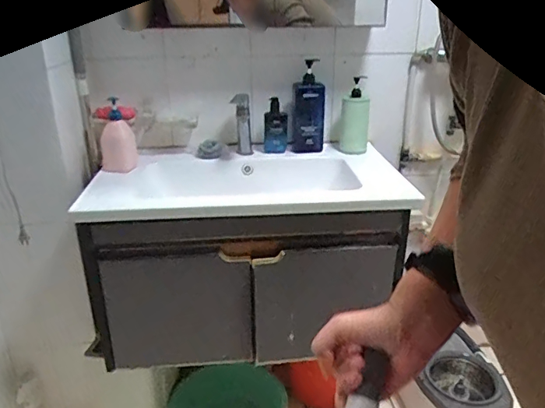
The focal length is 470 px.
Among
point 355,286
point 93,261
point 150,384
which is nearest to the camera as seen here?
point 93,261

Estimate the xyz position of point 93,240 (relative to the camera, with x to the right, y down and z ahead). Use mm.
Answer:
(-400, 83, 1043)

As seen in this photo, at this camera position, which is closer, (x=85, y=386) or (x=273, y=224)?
(x=273, y=224)

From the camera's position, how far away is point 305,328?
1201mm

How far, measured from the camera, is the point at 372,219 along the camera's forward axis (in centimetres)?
114.7

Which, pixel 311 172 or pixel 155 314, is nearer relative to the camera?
pixel 155 314

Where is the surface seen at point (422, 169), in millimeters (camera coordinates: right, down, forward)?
(504, -116, 1567)

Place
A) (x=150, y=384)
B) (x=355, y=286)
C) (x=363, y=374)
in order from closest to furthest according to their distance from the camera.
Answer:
1. (x=363, y=374)
2. (x=355, y=286)
3. (x=150, y=384)

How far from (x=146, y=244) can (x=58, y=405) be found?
756 millimetres

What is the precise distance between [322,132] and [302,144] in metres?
0.072

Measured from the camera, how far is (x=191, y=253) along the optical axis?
116.0 cm

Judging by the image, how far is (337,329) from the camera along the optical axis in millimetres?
479

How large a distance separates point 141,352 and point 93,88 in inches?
28.24

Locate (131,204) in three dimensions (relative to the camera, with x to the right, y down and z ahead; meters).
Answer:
(-0.371, 0.001, 1.232)

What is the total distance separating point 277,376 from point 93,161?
2.869ft

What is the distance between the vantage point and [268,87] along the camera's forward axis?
4.946 feet

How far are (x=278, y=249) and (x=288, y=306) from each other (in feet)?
0.519

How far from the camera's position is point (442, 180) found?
5.065ft

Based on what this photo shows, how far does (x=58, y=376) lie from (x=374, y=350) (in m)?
1.340

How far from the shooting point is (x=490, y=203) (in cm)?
30.4

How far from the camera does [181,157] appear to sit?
1.401 metres

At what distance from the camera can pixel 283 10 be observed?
2.298 m

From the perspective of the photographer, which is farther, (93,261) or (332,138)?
(332,138)
